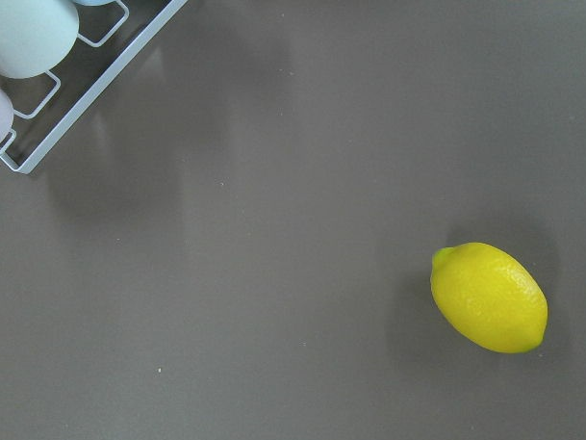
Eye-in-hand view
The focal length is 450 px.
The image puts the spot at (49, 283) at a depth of three hundred ninety-five millimetres.
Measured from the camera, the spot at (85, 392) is three hundred eighty-five millimetres away.
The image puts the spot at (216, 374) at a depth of three hundred seventy-four millimetres.
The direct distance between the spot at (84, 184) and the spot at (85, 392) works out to one hundred eighty-one millimetres.
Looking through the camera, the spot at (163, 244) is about three hundred eighty-six millimetres away.
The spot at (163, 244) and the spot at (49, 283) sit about one hundred nine millimetres from each other.
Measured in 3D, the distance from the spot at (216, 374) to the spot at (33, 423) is one hundred seventy-one millimetres.
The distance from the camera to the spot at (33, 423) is three hundred eighty-nine millimetres.
